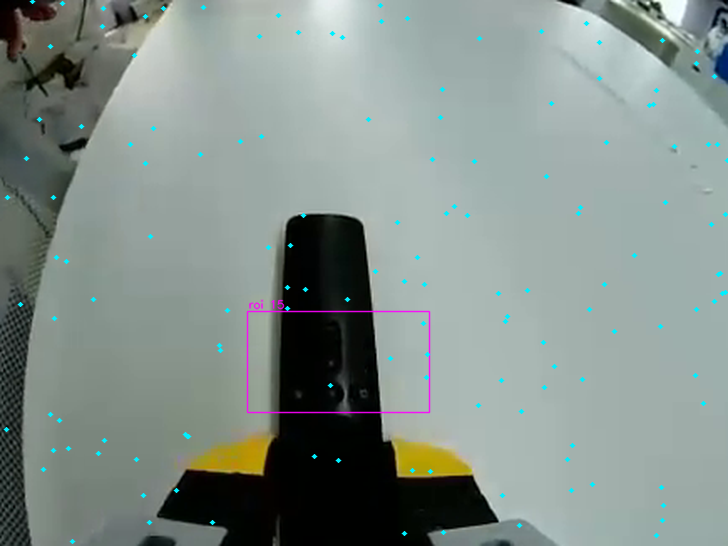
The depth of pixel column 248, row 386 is 5.3 inches.
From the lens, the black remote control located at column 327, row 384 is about 4.5 inches away.
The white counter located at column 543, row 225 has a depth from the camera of 7.5 inches.
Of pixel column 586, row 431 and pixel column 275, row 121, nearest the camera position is pixel column 586, row 431.
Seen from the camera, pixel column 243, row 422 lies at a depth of 5.0 inches.
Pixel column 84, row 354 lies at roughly 5.2 inches from the camera.
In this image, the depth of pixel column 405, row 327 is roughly 6.0 inches.
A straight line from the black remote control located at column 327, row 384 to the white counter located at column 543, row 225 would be 6.1 inches long.
